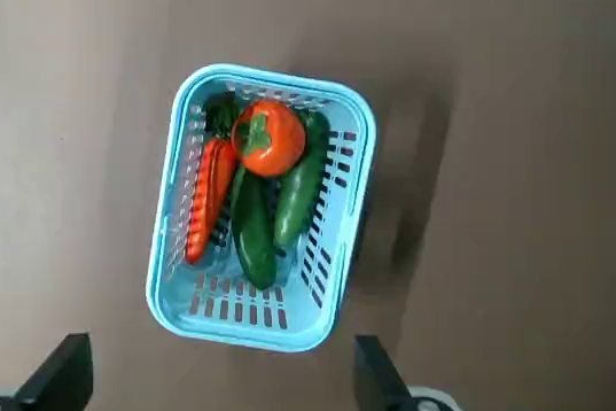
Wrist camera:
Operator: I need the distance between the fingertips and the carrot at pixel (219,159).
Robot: 39.5 centimetres
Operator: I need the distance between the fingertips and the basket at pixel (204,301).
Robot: 36.7 centimetres
